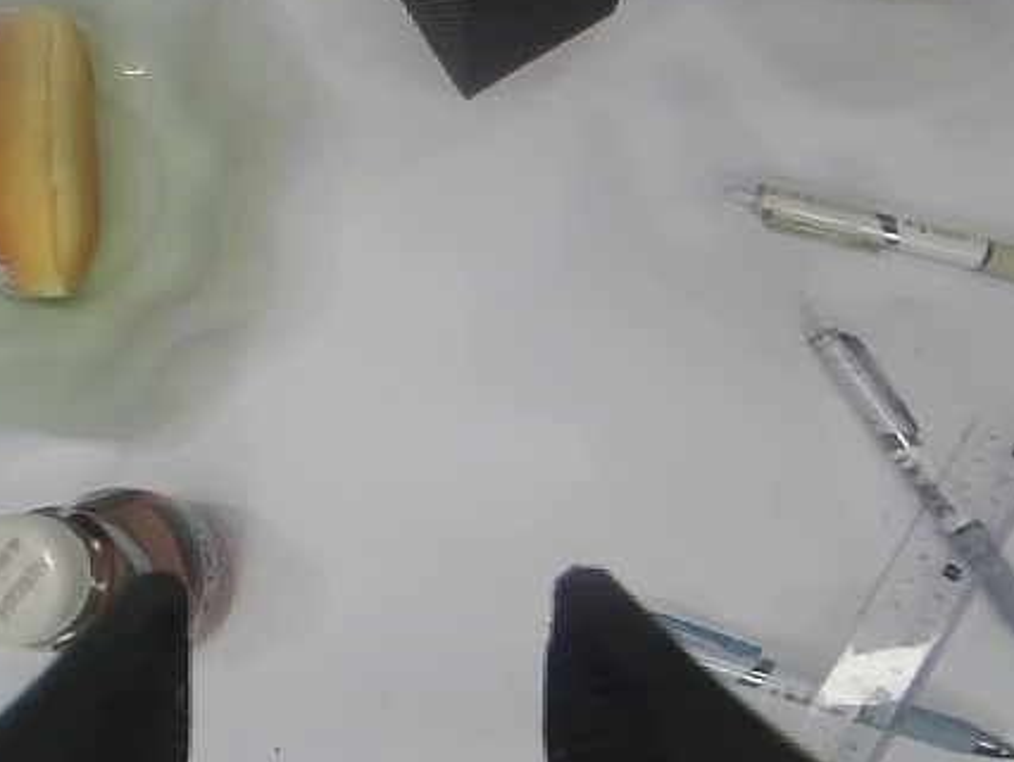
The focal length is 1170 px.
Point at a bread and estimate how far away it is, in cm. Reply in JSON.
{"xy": [5, 105], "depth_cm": 42.7}
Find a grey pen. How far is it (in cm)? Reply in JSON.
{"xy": [843, 351], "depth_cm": 43.2}
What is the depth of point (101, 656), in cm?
9.8
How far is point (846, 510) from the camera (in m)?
0.427
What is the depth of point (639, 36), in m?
0.471
